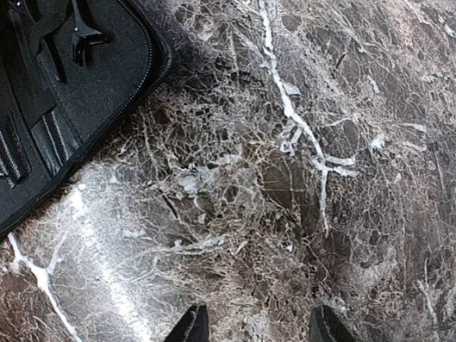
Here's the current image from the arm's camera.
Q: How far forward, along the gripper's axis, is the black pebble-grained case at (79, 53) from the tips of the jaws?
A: 4.4 in.
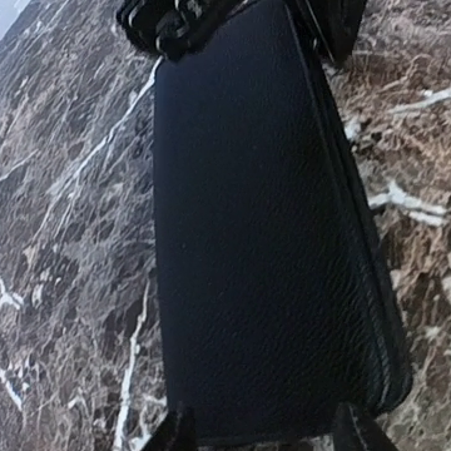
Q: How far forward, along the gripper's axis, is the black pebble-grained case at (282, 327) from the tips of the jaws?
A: 3.1 in.
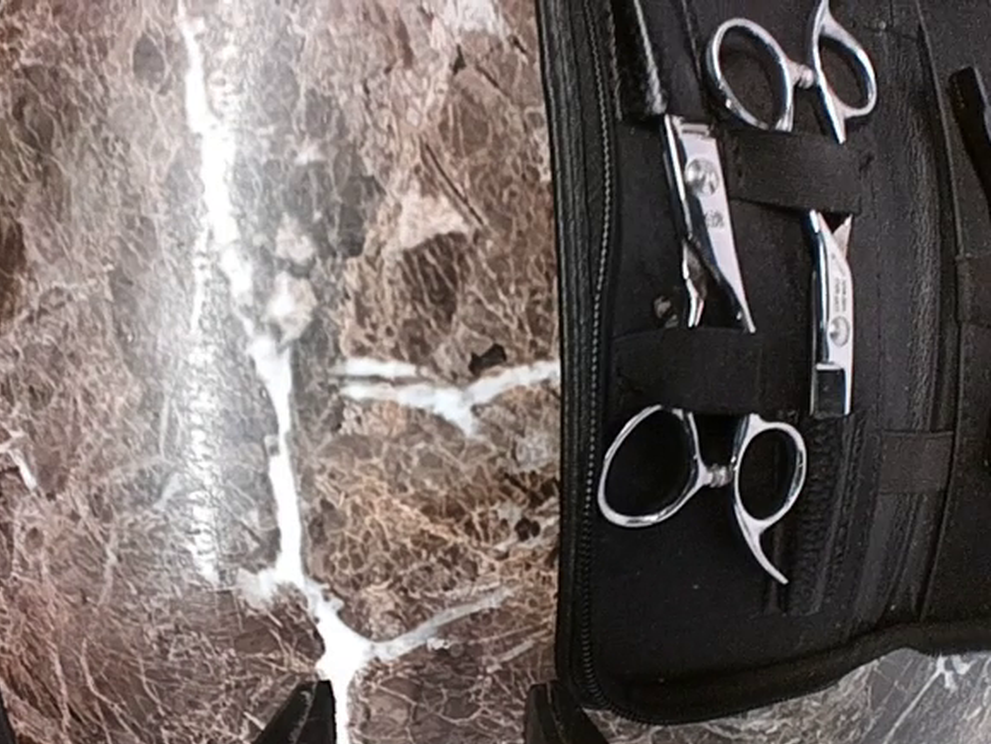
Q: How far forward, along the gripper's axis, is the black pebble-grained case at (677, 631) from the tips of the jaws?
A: 1.3 in.
